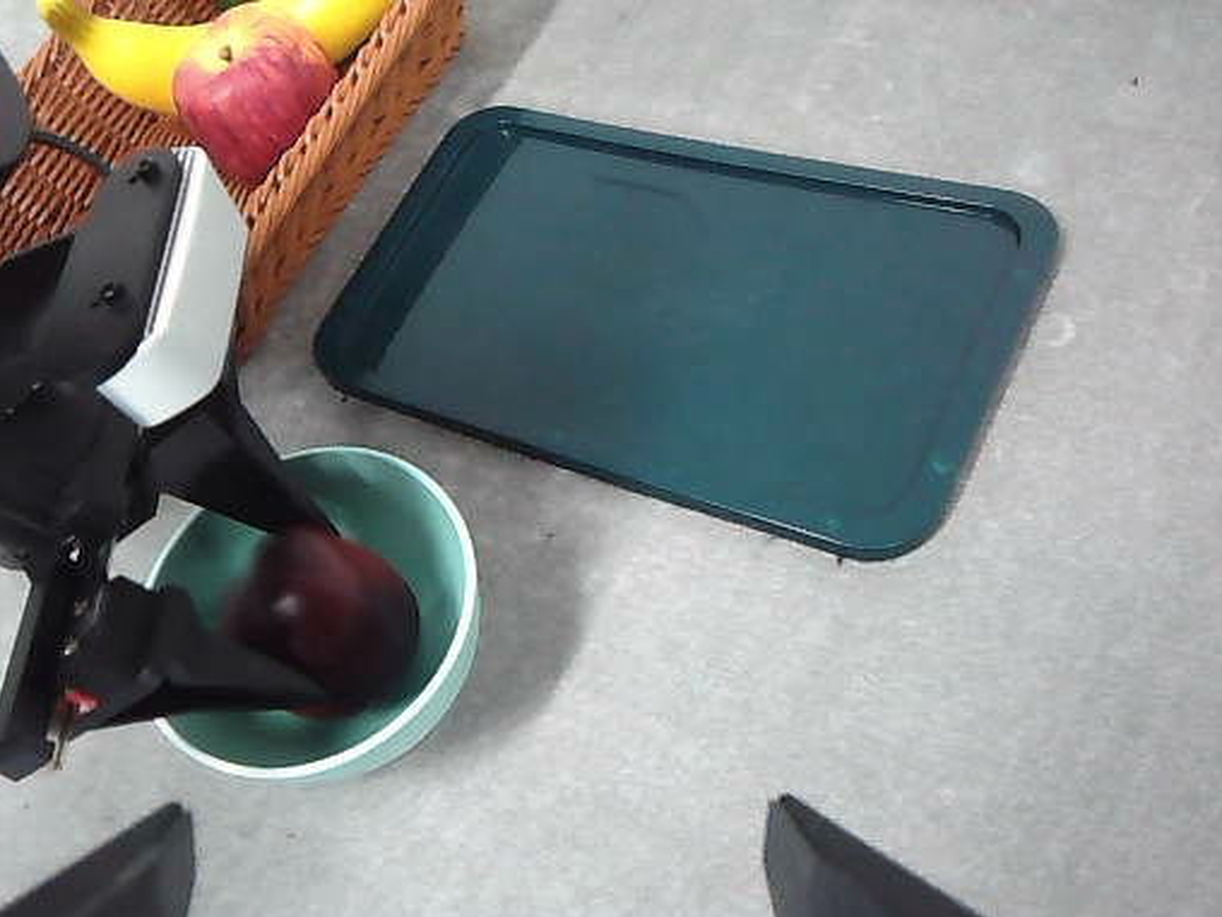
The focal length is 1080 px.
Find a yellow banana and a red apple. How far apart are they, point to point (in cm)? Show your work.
Yellow banana: pixel (131, 54), depth ≈ 50.6 cm
Red apple: pixel (253, 78), depth ≈ 46.4 cm
Gap across the image ≈ 7.2 cm
Depth gap = 50.6 - 46.4 = 4.2 cm
Total distance = √(gap across the image² + depth gap²) = √(7.2² + 4.2²) = 8.3 cm
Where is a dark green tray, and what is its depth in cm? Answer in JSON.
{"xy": [756, 338], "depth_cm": 41.9}
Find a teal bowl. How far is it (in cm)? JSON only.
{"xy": [381, 499], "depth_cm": 36.7}
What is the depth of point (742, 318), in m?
0.425
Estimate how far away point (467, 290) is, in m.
0.471
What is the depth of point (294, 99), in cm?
47.1
